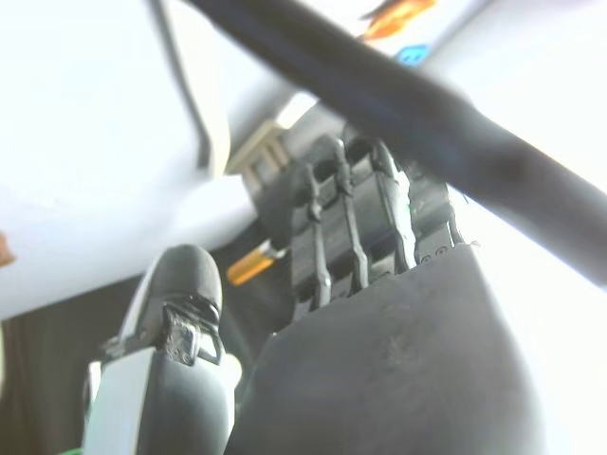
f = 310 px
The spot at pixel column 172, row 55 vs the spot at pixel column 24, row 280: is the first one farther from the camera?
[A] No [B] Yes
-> [A] No
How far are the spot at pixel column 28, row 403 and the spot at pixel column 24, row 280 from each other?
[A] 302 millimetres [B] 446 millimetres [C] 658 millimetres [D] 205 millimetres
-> [A] 302 millimetres
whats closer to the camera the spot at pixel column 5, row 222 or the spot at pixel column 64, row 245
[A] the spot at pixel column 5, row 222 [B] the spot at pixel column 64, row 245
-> [A] the spot at pixel column 5, row 222
